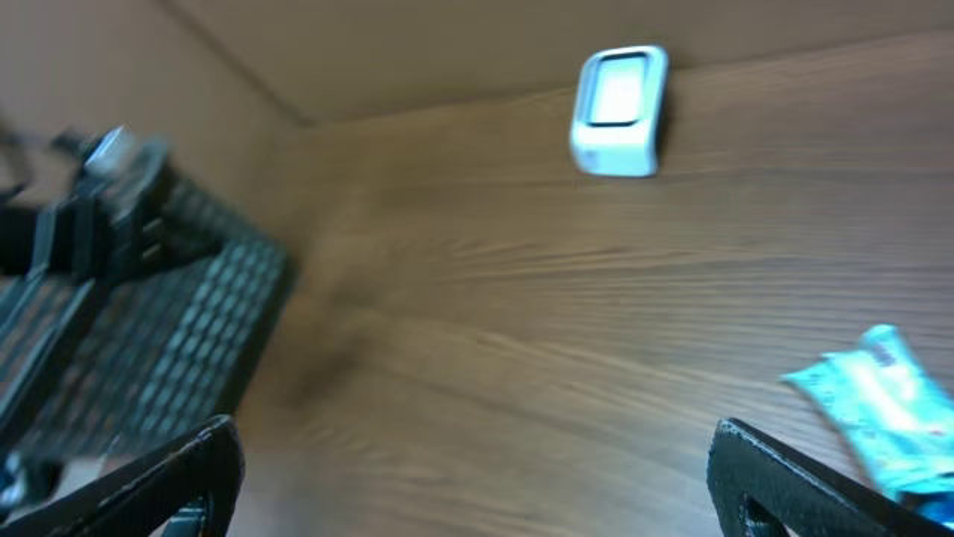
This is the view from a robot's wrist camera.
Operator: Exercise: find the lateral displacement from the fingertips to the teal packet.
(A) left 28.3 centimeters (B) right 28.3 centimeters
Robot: (B)
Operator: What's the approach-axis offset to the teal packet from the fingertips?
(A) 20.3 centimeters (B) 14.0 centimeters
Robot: (A)
